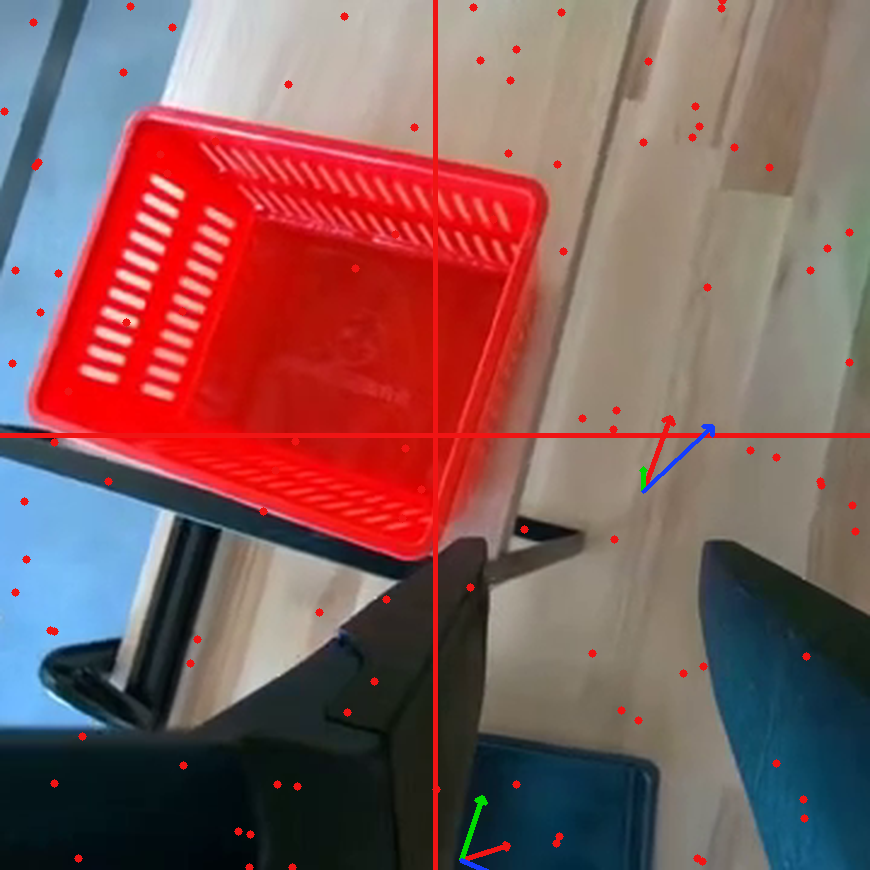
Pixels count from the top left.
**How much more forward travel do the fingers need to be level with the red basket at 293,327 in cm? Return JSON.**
{"answer_cm": 20.0}

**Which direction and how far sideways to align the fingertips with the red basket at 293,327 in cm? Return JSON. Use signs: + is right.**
{"right_cm": -10.4}

